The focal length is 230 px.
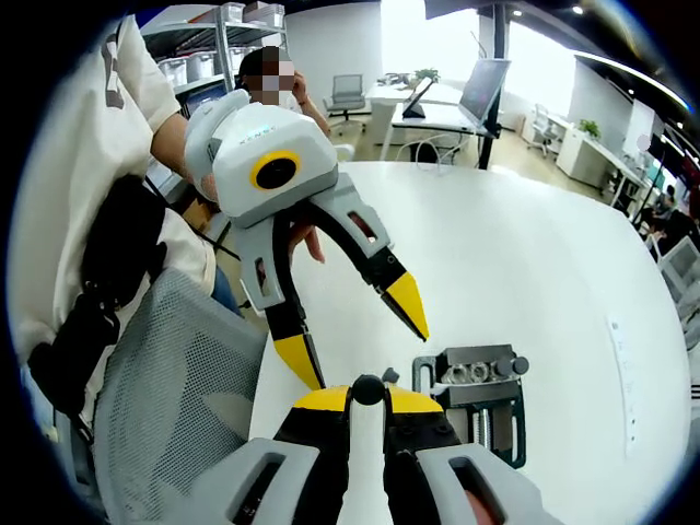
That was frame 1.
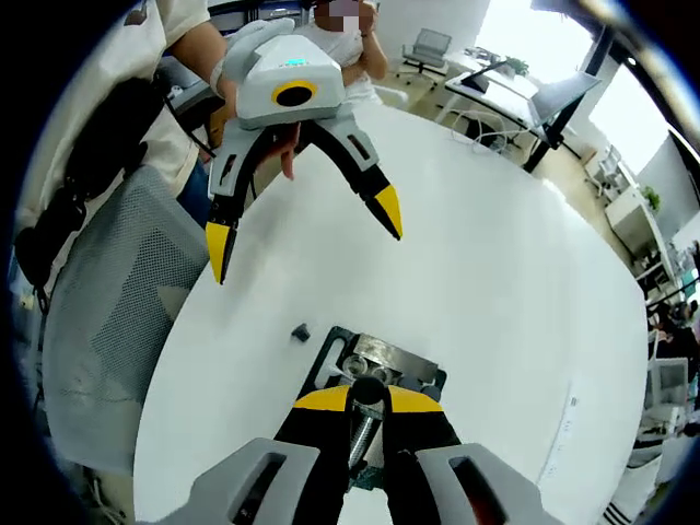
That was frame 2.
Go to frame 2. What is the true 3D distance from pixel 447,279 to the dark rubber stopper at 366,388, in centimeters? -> 20.1 cm.
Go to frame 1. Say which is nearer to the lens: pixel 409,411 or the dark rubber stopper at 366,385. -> Pixel 409,411.
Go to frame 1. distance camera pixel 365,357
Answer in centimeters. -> 26.1 cm.
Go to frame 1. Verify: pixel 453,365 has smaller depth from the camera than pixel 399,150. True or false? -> True.
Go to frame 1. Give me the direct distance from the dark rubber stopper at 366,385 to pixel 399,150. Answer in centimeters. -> 251.5 cm.
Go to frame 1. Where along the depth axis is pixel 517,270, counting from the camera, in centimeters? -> 32.1 cm.
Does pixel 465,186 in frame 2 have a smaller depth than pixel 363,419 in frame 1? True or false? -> False.
